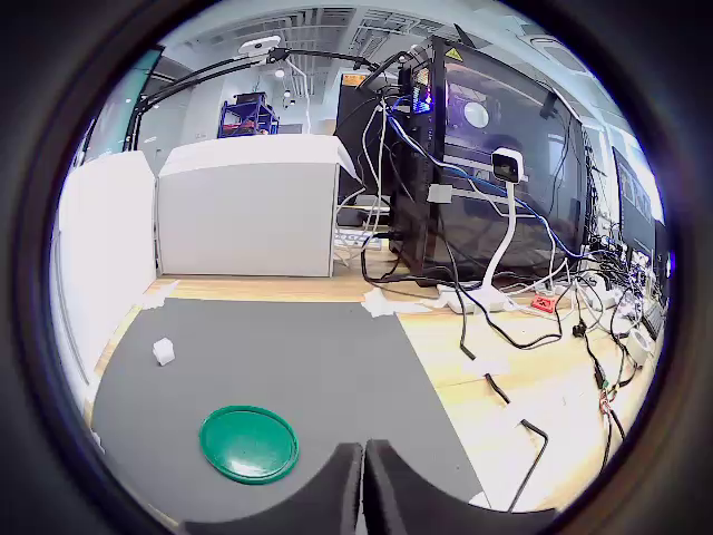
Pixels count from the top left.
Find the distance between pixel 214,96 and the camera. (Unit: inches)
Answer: 129.0
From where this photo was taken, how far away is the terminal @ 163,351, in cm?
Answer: 26.2
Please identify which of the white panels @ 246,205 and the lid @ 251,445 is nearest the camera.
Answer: lid
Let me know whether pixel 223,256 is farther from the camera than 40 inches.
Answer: No
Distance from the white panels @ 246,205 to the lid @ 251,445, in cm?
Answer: 37.7
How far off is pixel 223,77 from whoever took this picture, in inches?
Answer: 124.3
